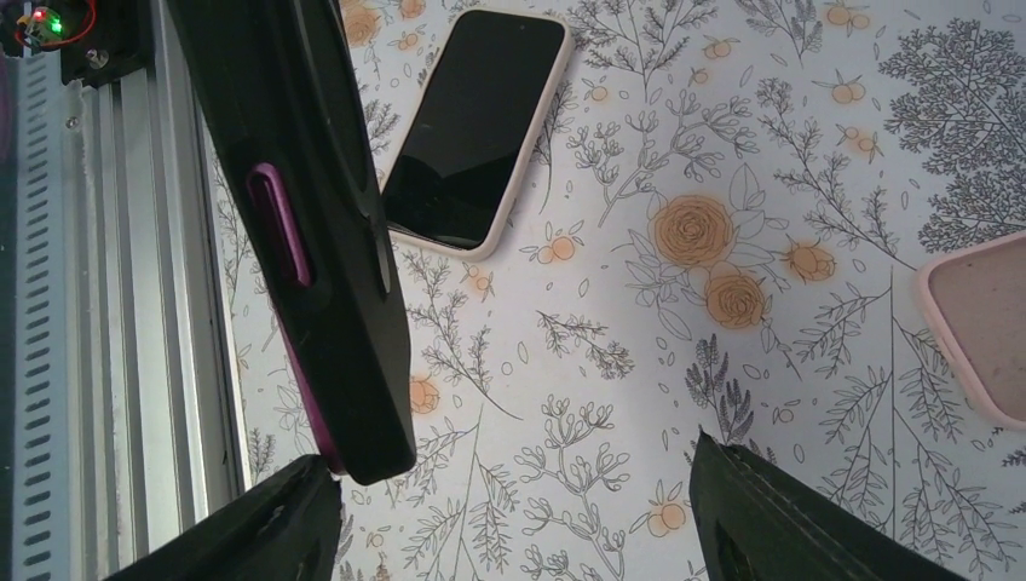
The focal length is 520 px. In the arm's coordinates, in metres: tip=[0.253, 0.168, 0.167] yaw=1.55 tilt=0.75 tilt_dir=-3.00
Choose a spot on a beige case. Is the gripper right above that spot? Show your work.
Beige case: pixel (476, 254)
Spot straight below the gripper: (582, 462)
Gap right in the picture ≈ -0.051 m
Gap up in the picture ≈ 0.105 m
Picture right, in the arm's axes = (cos(yaw), sin(yaw)) = (cos(1.55), sin(1.55)) = (0.021, 1.000)
Picture up, in the arm's axes = (-sin(yaw), cos(yaw)) = (-1.000, 0.021)
Move = gap right × picture right + gap up × picture up = -0.051 × (0.021, 1.000) + 0.105 × (-1.000, 0.021) = (-0.106, -0.049) m
New position = tip + move = (0.253, 0.168) + (-0.106, -0.049) = (0.147, 0.119) m
Distance to move = √((-0.106)² + (-0.049)²) = 0.117 m
Lined up (within 0.02 m)? 0.117 ≥ 0.02, so no
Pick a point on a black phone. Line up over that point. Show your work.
Black phone: pixel (454, 178)
Spot straight below the gripper: (582, 462)
Gap right in the picture ≈ -0.063 m
Gap up in the picture ≈ 0.150 m
Picture right, in the arm's axes = (cos(yaw), sin(yaw)) = (cos(1.55), sin(1.55)) = (0.021, 1.000)
Picture up, in the arm's axes = (-sin(yaw), cos(yaw)) = (-1.000, 0.021)
Move = gap right × picture right + gap up × picture up = -0.063 × (0.021, 1.000) + 0.150 × (-1.000, 0.021) = (-0.151, -0.060) m
New position = tip + move = (0.253, 0.168) + (-0.151, -0.060) = (0.102, 0.108) m
Distance to move = √((-0.151)² + (-0.060)²) = 0.162 m
Already lined up (within 0.02 m)? 0.162 ≥ 0.02, so no
